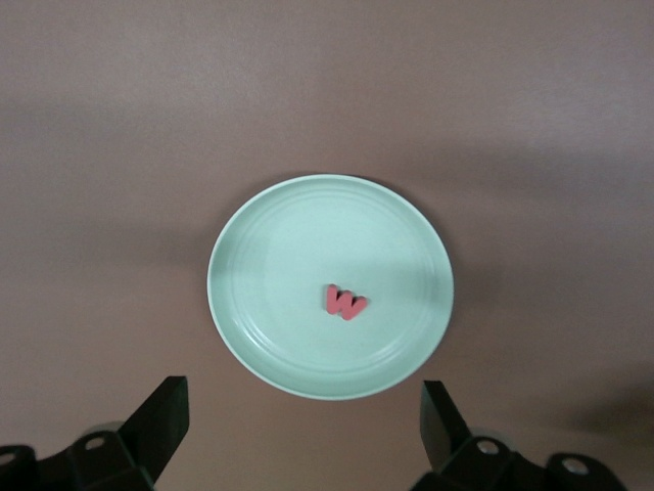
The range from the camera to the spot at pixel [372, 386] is 0.35 meters.
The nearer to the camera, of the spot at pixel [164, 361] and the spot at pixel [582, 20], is the spot at pixel [582, 20].
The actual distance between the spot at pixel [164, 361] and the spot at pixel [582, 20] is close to 0.45 meters.
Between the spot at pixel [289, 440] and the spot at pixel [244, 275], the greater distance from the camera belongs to the spot at pixel [289, 440].
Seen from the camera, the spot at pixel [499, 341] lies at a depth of 0.36 meters.
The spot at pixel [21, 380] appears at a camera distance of 0.40 meters.
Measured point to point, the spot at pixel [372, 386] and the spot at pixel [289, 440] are 0.12 meters apart.
